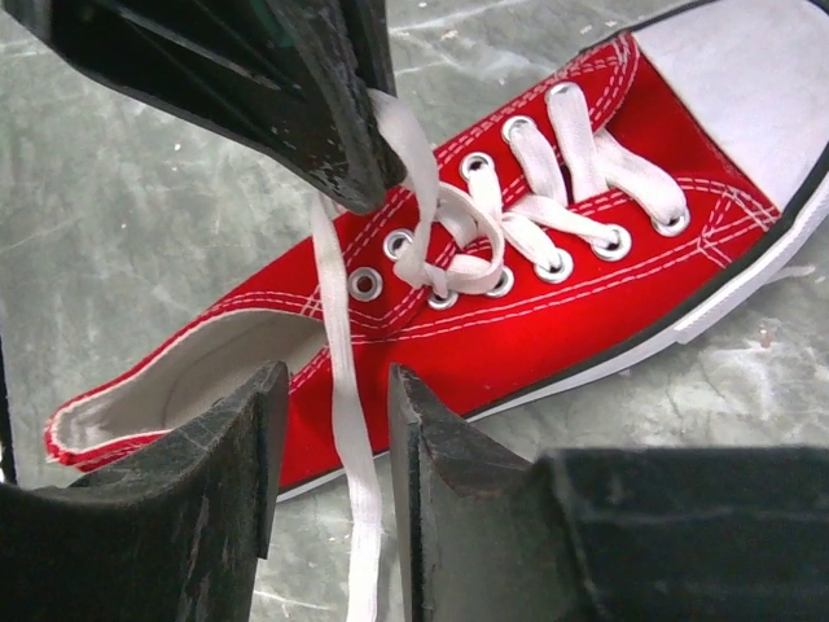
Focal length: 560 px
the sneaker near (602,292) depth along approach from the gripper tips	1.8 centimeters.
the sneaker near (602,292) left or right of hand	Right.
